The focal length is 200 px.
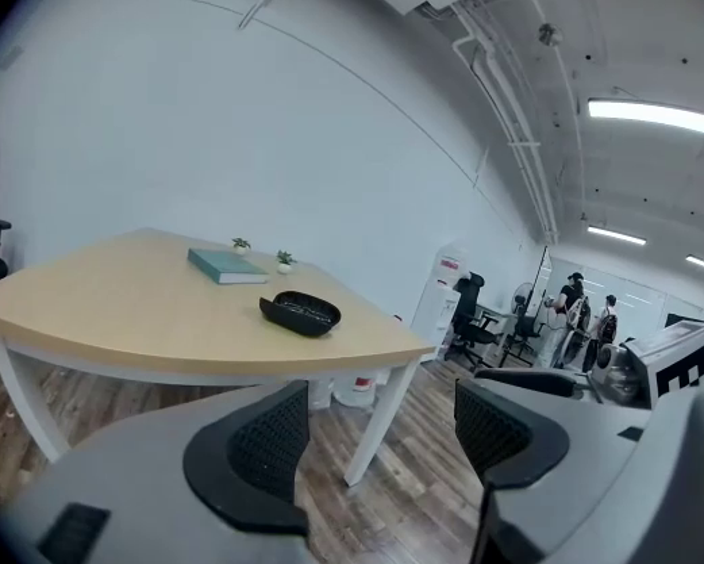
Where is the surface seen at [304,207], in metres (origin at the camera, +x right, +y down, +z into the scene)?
(-0.319, -0.488, 1.307)

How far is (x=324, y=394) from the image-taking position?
3.754 feet

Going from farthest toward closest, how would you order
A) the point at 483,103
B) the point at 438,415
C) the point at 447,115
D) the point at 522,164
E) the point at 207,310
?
the point at 522,164, the point at 483,103, the point at 447,115, the point at 438,415, the point at 207,310

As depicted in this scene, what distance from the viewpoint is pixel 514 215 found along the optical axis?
116.67 inches

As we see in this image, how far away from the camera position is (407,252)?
188.8cm

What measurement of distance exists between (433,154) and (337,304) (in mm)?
1859

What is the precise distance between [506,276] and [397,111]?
3687 millimetres

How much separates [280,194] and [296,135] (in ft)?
1.282

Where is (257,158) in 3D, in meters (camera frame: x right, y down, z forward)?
(-0.579, -0.720, 1.074)

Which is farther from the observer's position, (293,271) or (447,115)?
(447,115)

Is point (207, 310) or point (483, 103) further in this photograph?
point (483, 103)

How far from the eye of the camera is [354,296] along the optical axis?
0.875 m

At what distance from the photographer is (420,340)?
584mm

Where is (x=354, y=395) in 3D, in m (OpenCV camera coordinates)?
(0.002, 0.726, 1.214)

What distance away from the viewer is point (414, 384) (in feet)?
5.462

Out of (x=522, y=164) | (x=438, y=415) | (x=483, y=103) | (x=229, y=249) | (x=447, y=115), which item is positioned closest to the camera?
(x=229, y=249)

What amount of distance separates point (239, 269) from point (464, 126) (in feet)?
8.760

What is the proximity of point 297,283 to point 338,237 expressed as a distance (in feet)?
2.548

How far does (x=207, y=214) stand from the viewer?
1035mm

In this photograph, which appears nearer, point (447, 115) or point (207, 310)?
point (207, 310)

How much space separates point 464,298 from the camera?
8.178 feet

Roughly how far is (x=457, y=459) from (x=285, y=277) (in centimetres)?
140.9

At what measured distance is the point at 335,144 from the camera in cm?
126.2
